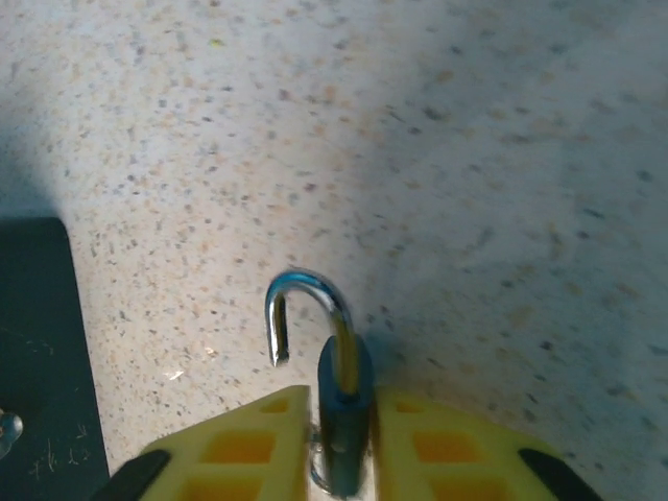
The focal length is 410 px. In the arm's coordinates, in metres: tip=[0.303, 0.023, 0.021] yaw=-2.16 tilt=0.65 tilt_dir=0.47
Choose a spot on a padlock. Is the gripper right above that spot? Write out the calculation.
Padlock: at (342, 360)
Spot straight below the gripper: (341, 406)
Gap right in the picture ~ 0.006 m
Gap up in the picture ~ 0.015 m
Picture right, in the arm's axes = (cos(yaw), sin(yaw)) = (cos(-2.16), sin(-2.16)) = (-0.556, -0.831)
Picture up, in the arm's axes = (-sin(yaw), cos(yaw)) = (0.831, -0.556)
Move = gap right * picture right + gap up * picture up = 0.006 * (-0.556, -0.831) + 0.015 * (0.831, -0.556) = (0.009, -0.013) m
Target = tip + move = (0.303, 0.023) + (0.009, -0.013) = (0.312, 0.010) m
Length of the move = sqrt(0.009**2 + (-0.013)**2) = 0.016 m
Lined up (within 0.02 m)? 0.016 < 0.02, so yes
